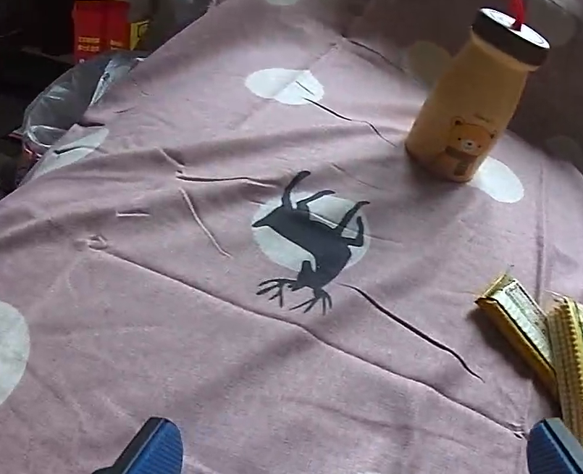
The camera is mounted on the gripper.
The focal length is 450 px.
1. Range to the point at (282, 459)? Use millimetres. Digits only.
163
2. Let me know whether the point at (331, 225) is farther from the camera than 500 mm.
No
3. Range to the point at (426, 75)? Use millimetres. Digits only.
464
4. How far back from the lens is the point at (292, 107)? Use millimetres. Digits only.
347
